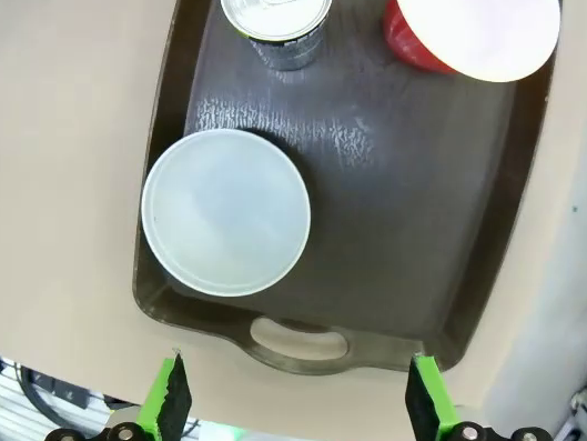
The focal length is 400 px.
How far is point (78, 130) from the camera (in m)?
0.29
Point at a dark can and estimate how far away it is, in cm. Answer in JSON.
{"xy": [277, 10], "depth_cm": 16.0}
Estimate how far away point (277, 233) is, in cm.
30.8
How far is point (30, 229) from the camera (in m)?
0.32
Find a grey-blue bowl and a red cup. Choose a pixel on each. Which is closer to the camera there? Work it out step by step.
Grey-blue bowl: pixel (225, 213), depth ≈ 31.0 cm
Red cup: pixel (471, 22), depth ≈ 16.6 cm
Compare the depths: 16.6 < 31.0
Closer to the camera: red cup
